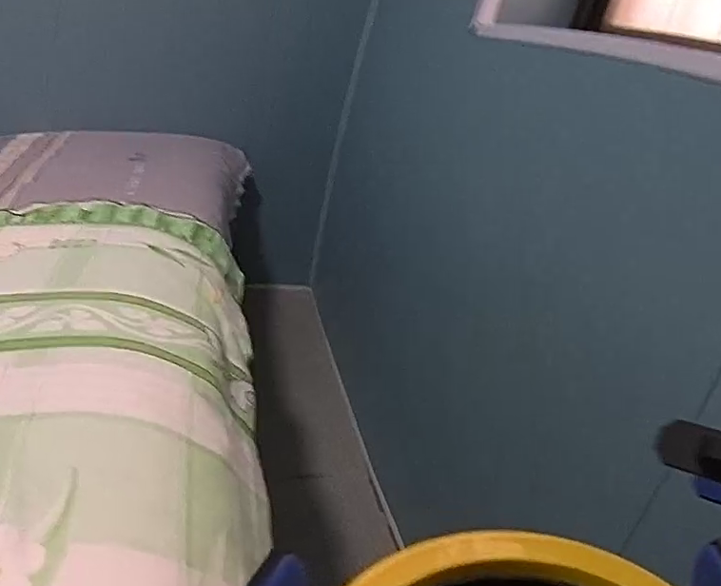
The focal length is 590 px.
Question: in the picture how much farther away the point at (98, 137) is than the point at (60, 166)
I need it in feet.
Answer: approximately 0.9 feet

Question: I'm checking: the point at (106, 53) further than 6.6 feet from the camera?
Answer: no

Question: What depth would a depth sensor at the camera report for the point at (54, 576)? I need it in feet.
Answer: approximately 0.9 feet

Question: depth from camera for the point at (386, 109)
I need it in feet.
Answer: approximately 4.3 feet

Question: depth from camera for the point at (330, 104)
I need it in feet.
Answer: approximately 5.5 feet

